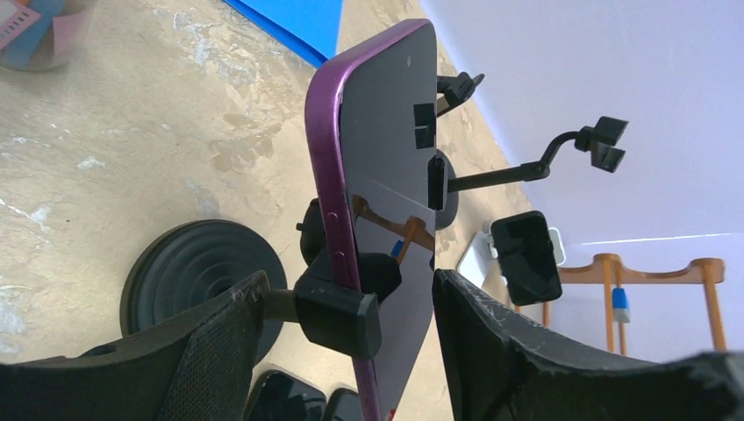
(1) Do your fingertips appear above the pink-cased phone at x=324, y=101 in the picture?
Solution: no
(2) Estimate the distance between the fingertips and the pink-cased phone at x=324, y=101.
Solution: roughly 8.9 cm
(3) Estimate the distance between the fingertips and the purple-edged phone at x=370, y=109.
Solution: roughly 7.9 cm
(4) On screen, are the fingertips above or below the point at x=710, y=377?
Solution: above
